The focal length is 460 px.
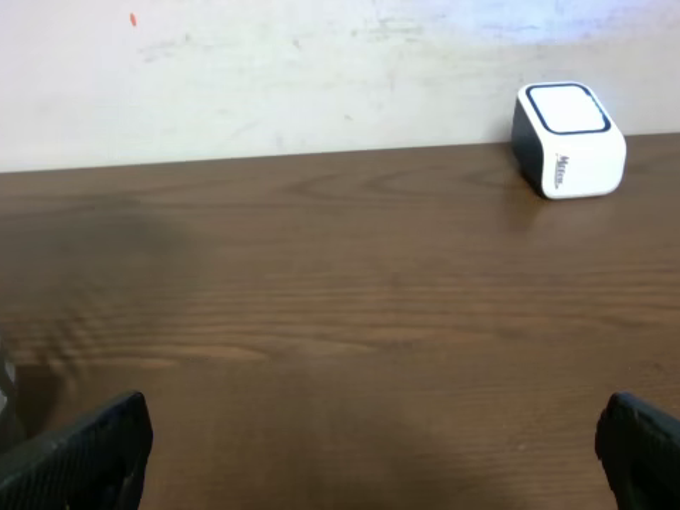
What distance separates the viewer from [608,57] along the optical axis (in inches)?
21.24

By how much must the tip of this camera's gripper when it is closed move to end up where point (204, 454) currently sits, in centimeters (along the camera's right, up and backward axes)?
(-8.1, -7.7, -16.6)

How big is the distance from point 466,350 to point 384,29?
0.384m

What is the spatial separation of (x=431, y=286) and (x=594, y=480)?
0.175 metres

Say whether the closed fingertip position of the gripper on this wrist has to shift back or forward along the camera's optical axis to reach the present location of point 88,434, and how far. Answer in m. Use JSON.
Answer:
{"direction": "back", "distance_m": 0.018}

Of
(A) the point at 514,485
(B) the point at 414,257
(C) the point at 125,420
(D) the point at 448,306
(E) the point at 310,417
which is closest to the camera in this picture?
(C) the point at 125,420

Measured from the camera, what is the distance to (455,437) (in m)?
0.257

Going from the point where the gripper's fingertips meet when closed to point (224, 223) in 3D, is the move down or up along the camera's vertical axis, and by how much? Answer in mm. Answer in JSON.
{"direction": "up", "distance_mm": 66}

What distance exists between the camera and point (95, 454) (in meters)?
0.079

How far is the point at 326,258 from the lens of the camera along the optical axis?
0.406 meters

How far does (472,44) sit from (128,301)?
45.6 cm

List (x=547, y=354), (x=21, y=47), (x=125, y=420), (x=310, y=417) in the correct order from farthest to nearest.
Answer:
(x=21, y=47) > (x=547, y=354) > (x=310, y=417) > (x=125, y=420)

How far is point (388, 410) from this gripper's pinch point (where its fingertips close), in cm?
19.2

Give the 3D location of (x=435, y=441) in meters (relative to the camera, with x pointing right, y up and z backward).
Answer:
(0.054, -0.106, -0.257)

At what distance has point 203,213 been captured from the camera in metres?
0.485

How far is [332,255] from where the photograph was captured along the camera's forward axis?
40.9cm

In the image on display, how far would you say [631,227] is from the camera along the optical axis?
416mm

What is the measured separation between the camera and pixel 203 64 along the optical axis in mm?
532

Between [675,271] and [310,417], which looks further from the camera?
[675,271]

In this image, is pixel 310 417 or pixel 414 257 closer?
pixel 310 417

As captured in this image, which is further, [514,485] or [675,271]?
[675,271]

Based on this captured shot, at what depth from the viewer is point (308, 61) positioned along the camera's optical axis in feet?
1.753

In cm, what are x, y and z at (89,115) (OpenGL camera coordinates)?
(-29.4, 16.5, -55.9)

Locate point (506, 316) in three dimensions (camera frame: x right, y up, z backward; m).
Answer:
(0.123, -0.046, -0.333)

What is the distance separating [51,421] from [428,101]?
491 mm

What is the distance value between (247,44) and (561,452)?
49.7cm

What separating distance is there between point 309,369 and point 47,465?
0.797ft
